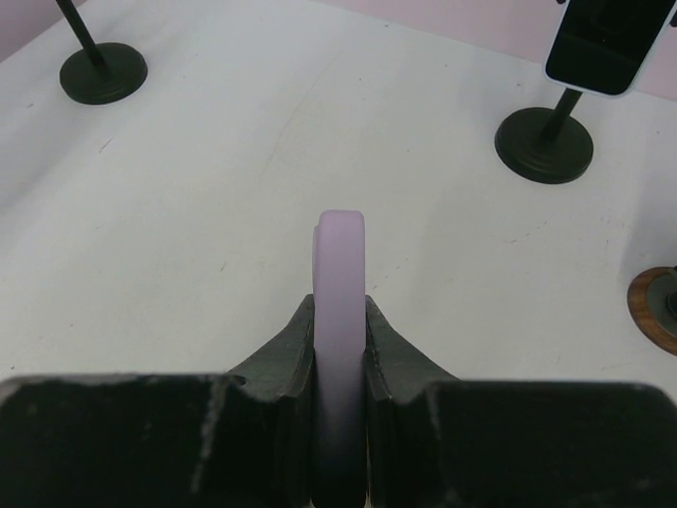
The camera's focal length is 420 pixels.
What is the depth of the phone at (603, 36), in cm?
31.5
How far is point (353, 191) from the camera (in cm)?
46.6
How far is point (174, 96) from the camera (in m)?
0.543
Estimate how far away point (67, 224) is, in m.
0.446
